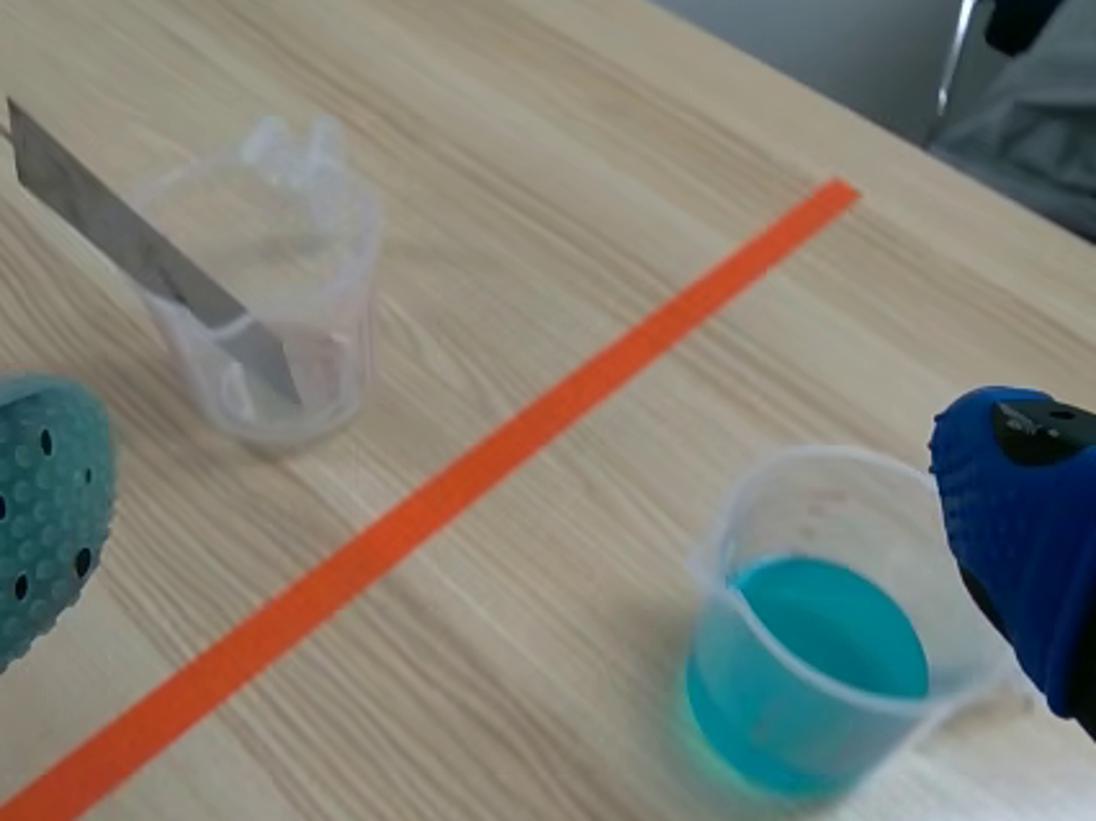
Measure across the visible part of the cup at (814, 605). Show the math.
Actual span ≈ 8.8 cm
Edges: (734, 493), (910, 740)
Span in pixels = √((910 - 734)² + (740 - 493)²) = 303 px
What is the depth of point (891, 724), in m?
0.281
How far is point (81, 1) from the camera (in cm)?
58.7
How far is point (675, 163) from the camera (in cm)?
55.3
